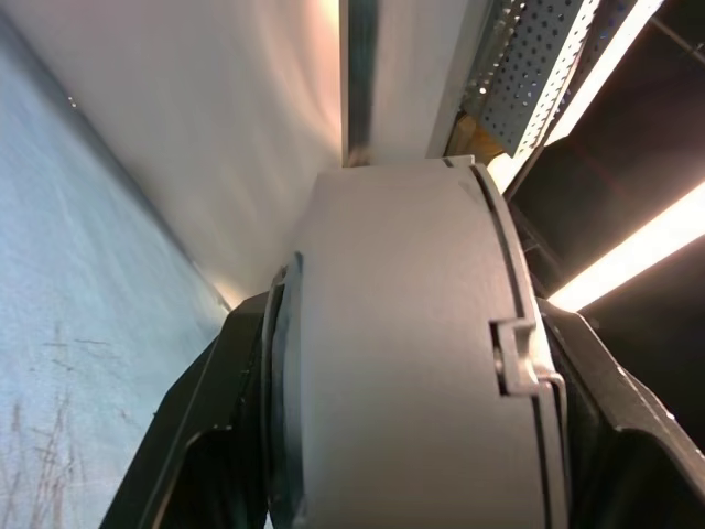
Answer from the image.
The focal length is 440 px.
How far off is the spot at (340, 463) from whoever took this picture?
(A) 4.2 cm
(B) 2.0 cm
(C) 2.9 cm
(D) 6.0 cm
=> (D)
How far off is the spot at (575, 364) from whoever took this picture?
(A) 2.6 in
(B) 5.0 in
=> (A)
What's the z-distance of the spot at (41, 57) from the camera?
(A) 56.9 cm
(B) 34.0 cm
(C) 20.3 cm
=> (A)
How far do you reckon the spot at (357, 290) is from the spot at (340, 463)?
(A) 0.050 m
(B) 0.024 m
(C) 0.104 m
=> (B)
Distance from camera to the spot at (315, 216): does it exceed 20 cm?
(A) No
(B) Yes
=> (A)
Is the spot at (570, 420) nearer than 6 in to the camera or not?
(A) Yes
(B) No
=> (A)
